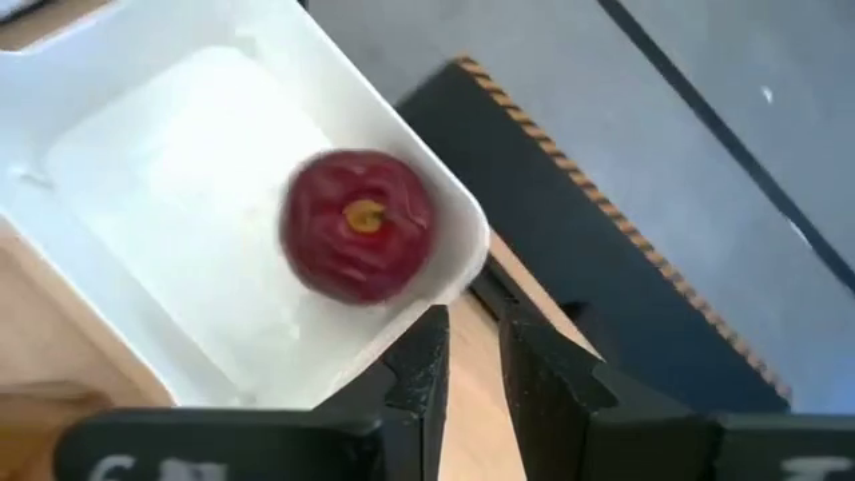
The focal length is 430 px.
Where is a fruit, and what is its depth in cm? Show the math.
Position in the image: (357, 226)
Edge pixels: (281, 219), (433, 233)
Span in the image = sqrt((433 - 281)**2 + (233 - 219)**2) = 153 px
Physical span ~ 6.1 cm
Depth = focal length * physical span / span in the image = 430 * 6.1 / 153 = 17.1 cm
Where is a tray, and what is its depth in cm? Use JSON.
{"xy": [159, 174], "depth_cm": 22.9}
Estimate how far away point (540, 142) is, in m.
1.180
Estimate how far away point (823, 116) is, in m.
1.593
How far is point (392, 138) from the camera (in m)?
0.185
